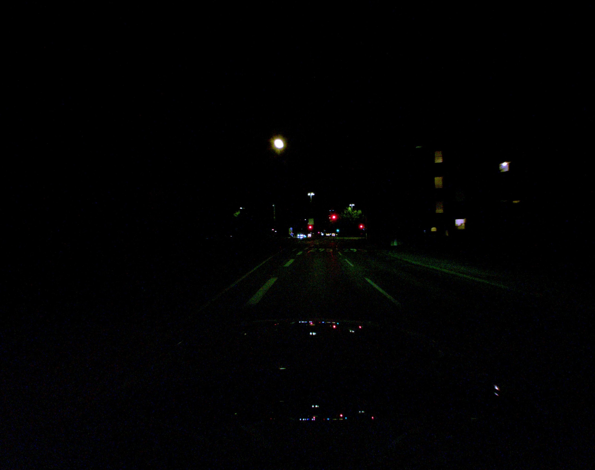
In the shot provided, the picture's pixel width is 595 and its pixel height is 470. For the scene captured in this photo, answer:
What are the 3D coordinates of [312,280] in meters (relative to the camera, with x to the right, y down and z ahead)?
(0.34, 1.53, 7.31)

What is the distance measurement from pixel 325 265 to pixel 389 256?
6089mm

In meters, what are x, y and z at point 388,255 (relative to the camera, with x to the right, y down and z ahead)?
(5.95, 1.51, 15.18)

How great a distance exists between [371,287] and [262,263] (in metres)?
6.72

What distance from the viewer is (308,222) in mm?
63899

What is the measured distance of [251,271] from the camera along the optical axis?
9.25 m

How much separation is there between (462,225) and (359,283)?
24110 millimetres

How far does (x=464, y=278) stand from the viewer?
743cm

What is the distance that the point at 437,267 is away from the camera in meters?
9.15

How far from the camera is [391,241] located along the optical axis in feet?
83.8

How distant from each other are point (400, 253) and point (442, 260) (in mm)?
4277

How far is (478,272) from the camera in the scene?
7.60 meters

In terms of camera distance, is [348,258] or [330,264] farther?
[348,258]

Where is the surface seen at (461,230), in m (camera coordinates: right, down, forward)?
(17.41, -0.35, 24.33)

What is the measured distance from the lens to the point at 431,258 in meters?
11.9

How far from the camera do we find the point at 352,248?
24419 millimetres

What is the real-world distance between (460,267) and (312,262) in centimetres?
659

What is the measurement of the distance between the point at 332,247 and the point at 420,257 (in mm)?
12915

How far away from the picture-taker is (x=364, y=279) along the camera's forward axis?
7.37m
